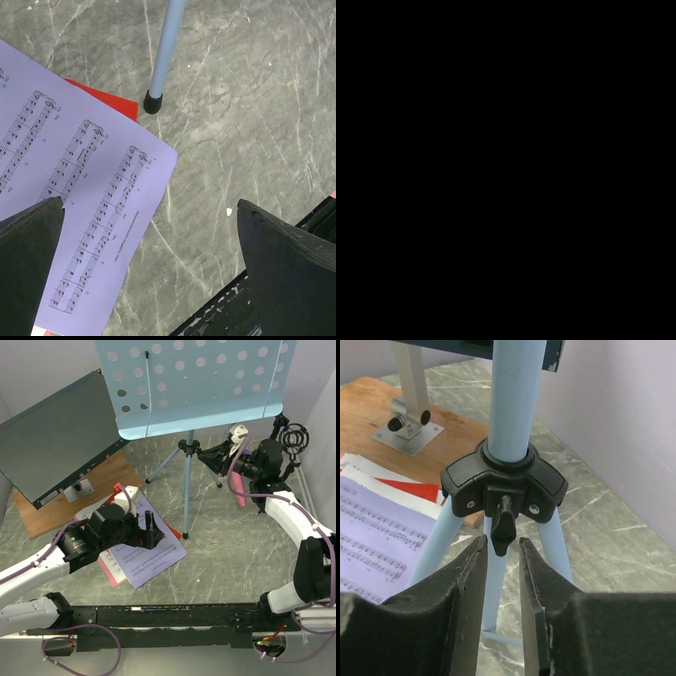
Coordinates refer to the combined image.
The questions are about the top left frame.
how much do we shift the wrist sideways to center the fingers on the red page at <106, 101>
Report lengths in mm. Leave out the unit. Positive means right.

-52

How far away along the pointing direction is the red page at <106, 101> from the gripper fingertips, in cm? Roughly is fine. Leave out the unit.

17

